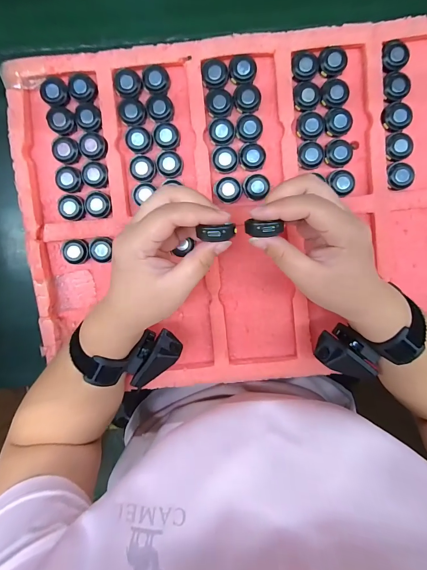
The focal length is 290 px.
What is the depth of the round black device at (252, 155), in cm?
32.4
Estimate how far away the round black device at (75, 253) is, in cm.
32.9
